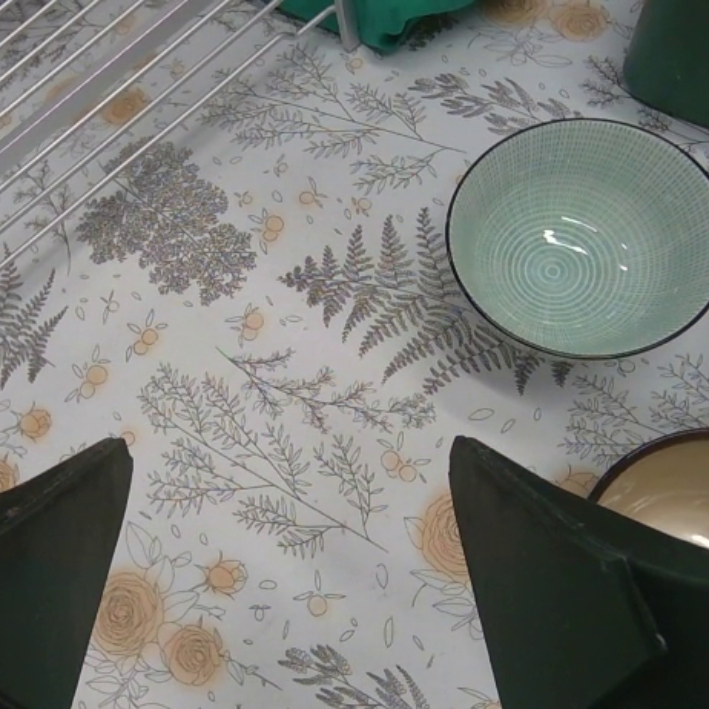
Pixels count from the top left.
Is the bowl at pixel (591, 230) on the gripper's right or left side?
(A) right (B) left
=> A
remaining gripper advance to the bowl at pixel (591, 230)?
(A) 30 centimetres (B) 16 centimetres
=> B
